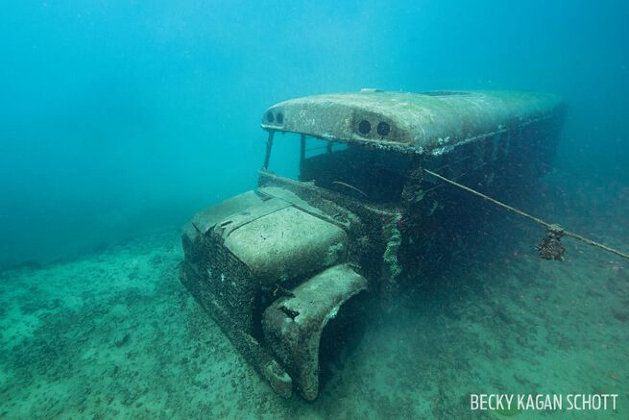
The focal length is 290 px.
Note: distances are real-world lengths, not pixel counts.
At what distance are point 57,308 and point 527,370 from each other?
7.33m

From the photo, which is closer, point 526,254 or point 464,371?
point 464,371

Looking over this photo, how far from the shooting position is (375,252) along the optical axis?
3.62m

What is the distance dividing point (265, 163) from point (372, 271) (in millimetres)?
2940

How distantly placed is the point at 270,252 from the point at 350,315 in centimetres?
116

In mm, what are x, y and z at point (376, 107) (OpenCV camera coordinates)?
(746, -1224, 3424)

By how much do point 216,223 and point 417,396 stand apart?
126 inches

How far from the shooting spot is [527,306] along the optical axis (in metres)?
4.69

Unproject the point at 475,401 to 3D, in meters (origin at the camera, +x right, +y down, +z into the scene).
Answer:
(1.82, 2.17, 3.24)

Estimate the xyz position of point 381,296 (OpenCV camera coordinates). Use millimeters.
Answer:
(887, 1150, 3807)

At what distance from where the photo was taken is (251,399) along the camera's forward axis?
10.7 feet

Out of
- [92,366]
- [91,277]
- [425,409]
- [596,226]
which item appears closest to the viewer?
[425,409]

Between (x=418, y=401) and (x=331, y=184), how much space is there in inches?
118

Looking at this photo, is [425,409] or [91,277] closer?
[425,409]

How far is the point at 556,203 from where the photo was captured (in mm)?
9453

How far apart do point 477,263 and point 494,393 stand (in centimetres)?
275

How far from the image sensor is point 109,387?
349 centimetres

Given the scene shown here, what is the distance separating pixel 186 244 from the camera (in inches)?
176

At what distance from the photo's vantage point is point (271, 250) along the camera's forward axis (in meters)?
3.14

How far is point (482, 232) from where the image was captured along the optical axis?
20.7 ft

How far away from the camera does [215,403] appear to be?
10.6 ft

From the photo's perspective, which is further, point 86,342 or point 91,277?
point 91,277

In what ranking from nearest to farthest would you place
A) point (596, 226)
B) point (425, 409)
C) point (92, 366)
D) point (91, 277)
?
point (425, 409), point (92, 366), point (91, 277), point (596, 226)
